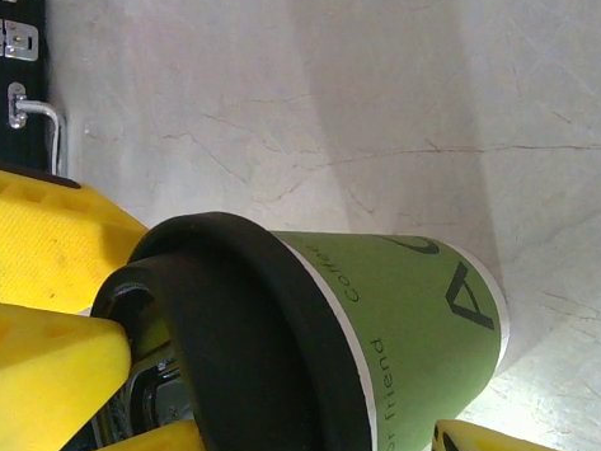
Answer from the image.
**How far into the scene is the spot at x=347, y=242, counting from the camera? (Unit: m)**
That's 0.134 metres.

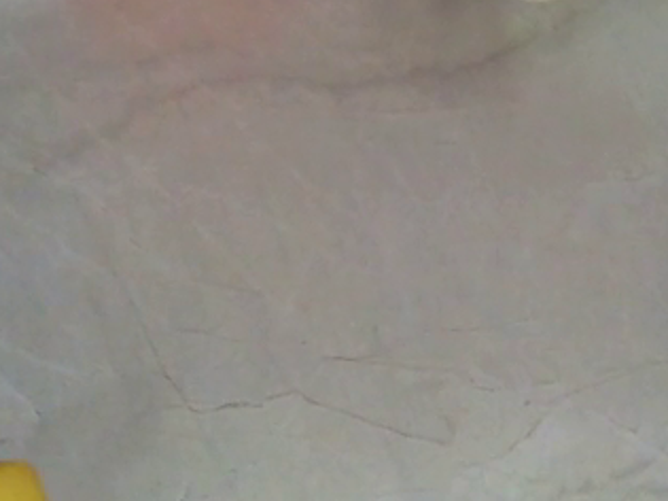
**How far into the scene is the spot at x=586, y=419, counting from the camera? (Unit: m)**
That's 0.330 metres.

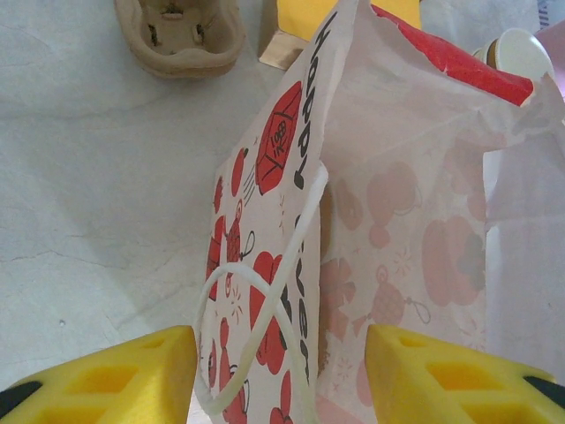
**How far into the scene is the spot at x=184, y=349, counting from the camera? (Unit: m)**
That's 0.083 metres.

